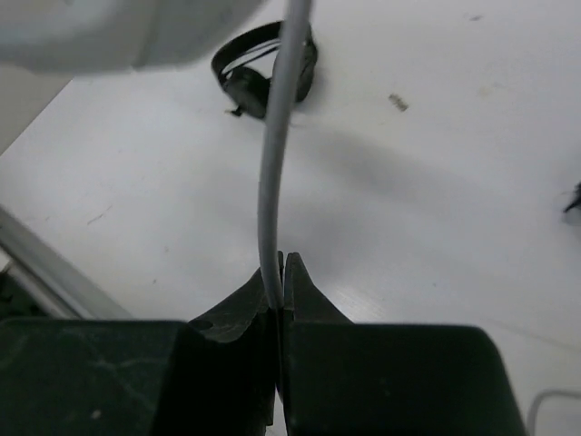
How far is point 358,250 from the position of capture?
376 mm

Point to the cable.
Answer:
(277, 163)

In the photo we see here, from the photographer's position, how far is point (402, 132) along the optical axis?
0.423 meters

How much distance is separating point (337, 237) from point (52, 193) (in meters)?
0.427

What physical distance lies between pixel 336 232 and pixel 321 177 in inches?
2.88

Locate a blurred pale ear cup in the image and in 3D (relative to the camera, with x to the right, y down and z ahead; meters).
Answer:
(119, 31), at (-0.082, -0.084, 0.161)

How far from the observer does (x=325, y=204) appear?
0.407 metres

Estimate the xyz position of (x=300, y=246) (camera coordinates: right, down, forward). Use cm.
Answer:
(0.3, 3.4, 39.3)

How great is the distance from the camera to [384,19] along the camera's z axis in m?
0.507

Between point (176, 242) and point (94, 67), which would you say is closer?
point (94, 67)

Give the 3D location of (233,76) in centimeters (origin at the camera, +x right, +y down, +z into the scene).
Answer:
(-8.1, -17.3, 44.3)

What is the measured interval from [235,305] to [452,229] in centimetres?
32.2

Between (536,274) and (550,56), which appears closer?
(536,274)

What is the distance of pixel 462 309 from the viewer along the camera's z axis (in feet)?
1.079

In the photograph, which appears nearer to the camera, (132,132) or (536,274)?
(536,274)

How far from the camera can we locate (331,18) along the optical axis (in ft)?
1.748

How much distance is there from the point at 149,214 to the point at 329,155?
0.242 metres

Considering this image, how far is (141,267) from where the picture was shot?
0.430 m

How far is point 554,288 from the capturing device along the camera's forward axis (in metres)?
0.318
